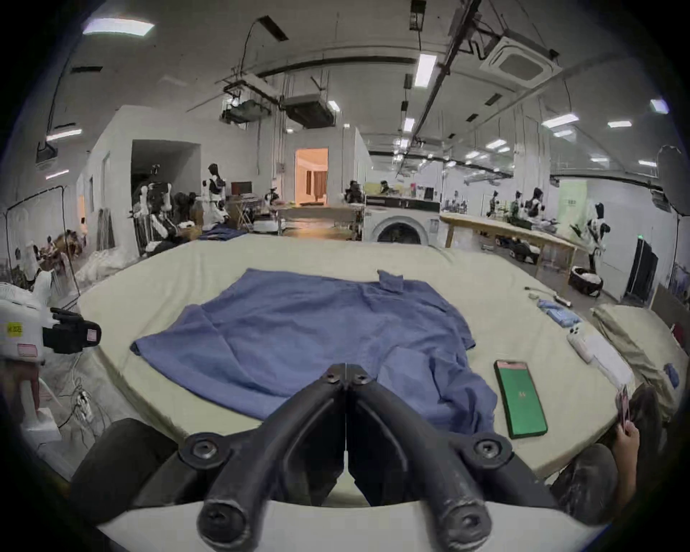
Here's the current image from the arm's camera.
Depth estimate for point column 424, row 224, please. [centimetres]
143.9
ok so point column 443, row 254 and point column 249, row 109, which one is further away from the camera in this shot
point column 249, row 109
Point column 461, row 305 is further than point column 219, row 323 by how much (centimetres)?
12.4
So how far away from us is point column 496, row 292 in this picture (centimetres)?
56.9
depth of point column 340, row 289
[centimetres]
52.8
